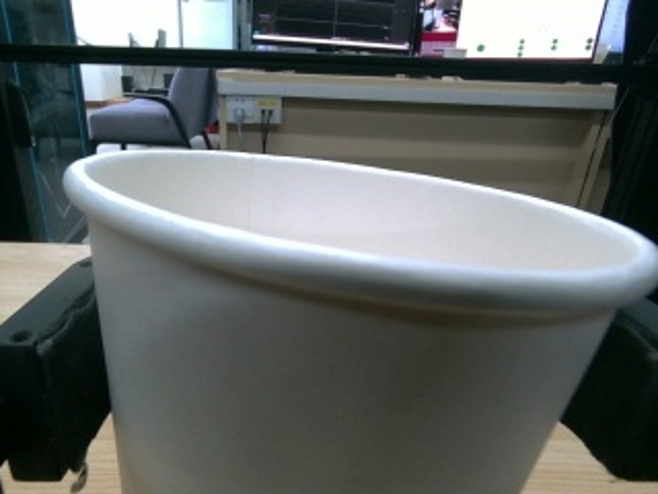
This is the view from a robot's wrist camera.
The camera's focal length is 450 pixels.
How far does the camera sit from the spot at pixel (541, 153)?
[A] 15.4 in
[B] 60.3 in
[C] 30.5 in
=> B
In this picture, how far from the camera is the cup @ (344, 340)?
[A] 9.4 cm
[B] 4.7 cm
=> B
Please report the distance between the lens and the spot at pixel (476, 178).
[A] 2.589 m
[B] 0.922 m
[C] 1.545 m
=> C
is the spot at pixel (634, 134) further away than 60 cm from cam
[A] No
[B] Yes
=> B
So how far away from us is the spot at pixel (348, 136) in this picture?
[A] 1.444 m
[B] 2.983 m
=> A
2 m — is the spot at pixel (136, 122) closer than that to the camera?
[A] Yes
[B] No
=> B
